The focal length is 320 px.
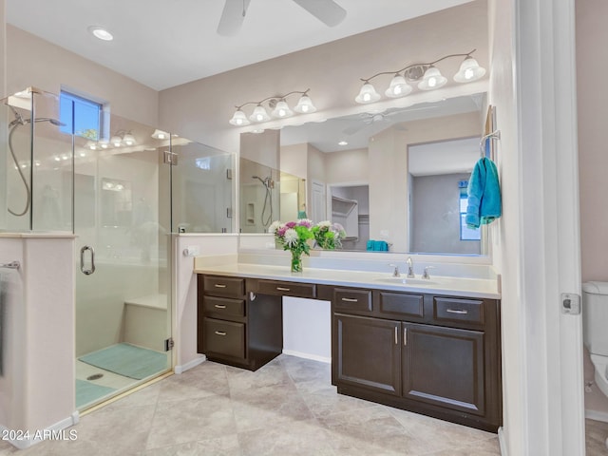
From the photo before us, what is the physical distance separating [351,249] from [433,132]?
114 cm

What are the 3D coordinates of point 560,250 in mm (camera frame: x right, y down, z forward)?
(770, 67, 943)

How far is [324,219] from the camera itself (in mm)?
2867

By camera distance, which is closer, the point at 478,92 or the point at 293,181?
the point at 478,92

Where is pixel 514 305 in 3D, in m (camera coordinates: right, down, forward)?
(0.81, 0.30, 1.22)

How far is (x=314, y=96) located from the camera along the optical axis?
2943 mm

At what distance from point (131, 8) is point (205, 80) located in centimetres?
111

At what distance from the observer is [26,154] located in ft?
7.20

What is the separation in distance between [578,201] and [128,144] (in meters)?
3.29

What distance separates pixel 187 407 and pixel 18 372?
968 millimetres

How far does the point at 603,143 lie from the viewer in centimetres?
178

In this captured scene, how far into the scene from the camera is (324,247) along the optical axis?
9.35 ft

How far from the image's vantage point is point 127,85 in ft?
11.4

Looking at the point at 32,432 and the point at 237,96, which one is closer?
the point at 32,432

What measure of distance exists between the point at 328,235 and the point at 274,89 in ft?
5.15

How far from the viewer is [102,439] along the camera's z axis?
1791 millimetres

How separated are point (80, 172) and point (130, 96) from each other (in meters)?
1.19

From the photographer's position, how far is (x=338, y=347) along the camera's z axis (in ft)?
7.27

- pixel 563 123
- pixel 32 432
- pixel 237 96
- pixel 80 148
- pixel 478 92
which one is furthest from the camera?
pixel 237 96

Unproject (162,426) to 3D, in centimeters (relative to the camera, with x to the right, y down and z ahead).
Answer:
(-85, 120, 191)

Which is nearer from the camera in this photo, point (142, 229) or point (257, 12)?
point (257, 12)

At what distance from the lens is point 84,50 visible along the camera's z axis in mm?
3004

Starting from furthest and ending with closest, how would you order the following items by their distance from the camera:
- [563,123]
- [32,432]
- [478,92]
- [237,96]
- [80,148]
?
[237,96] > [80,148] > [478,92] > [32,432] > [563,123]
